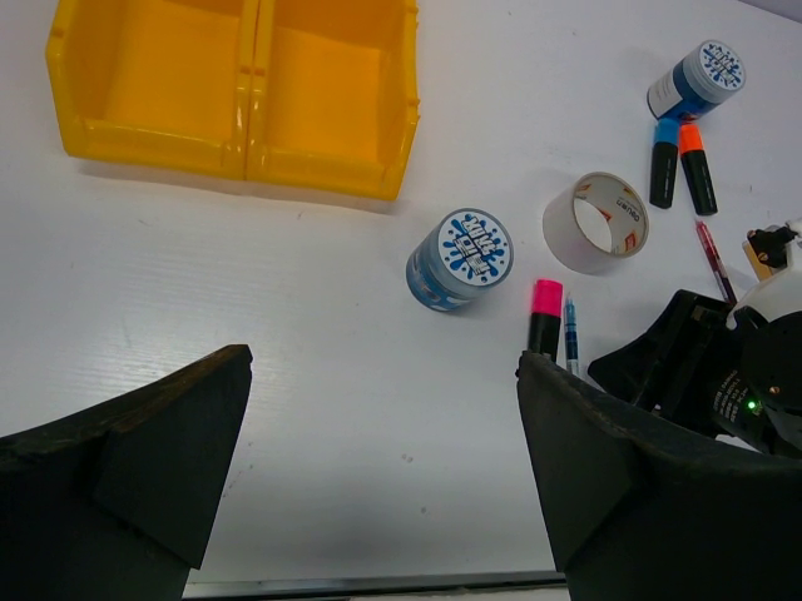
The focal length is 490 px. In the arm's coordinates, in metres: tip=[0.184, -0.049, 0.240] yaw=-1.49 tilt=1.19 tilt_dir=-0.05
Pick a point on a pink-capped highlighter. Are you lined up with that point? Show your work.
Pink-capped highlighter: at (546, 297)
Going straight down, the gripper lands at: (295, 413)
Error right in the picture ~ 0.210 m
Error up in the picture ~ 0.104 m
Picture right, in the arm's axes = (cos(yaw), sin(yaw)) = (cos(-1.49), sin(-1.49)) = (0.081, -0.997)
Picture up, in the arm's axes = (-sin(yaw), cos(yaw)) = (0.997, 0.081)
Move = error right * picture right + error up * picture up = 0.210 * (0.081, -0.997) + 0.104 * (0.997, 0.081) = (0.121, -0.201) m
Target = tip + move = (0.184, -0.049) + (0.121, -0.201) = (0.305, -0.250) m
Distance to move = sqrt(0.121**2 + (-0.201)**2) = 0.235 m
Lined up (within 0.02 m)? 0.235 >= 0.02, so no
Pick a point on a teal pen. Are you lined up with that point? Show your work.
Teal pen: at (572, 344)
Going straight down, the gripper lands at: (295, 413)
Error right in the picture ~ 0.240 m
Error up in the picture ~ 0.066 m
Picture right, in the arm's axes = (cos(yaw), sin(yaw)) = (cos(-1.49), sin(-1.49)) = (0.081, -0.997)
Picture up, in the arm's axes = (-sin(yaw), cos(yaw)) = (0.997, 0.081)
Move = error right * picture right + error up * picture up = 0.240 * (0.081, -0.997) + 0.066 * (0.997, 0.081) = (0.085, -0.234) m
Target = tip + move = (0.184, -0.049) + (0.085, -0.234) = (0.269, -0.283) m
Distance to move = sqrt(0.085**2 + (-0.234)**2) = 0.249 m
Lined up (within 0.02 m)? 0.249 >= 0.02, so no
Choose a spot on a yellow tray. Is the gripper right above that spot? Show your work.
Yellow tray: at (293, 93)
Going straight down, the gripper lands at: (295, 413)
Error right in the picture ~ -0.020 m
Error up in the picture ~ 0.270 m
Picture right, in the arm's axes = (cos(yaw), sin(yaw)) = (cos(-1.49), sin(-1.49)) = (0.081, -0.997)
Picture up, in the arm's axes = (-sin(yaw), cos(yaw)) = (0.997, 0.081)
Move = error right * picture right + error up * picture up = -0.020 * (0.081, -0.997) + 0.270 * (0.997, 0.081) = (0.268, 0.042) m
Target = tip + move = (0.184, -0.049) + (0.268, 0.042) = (0.452, -0.007) m
Distance to move = sqrt(0.268**2 + 0.042**2) = 0.271 m
Lined up (within 0.02 m)? 0.271 >= 0.02, so no
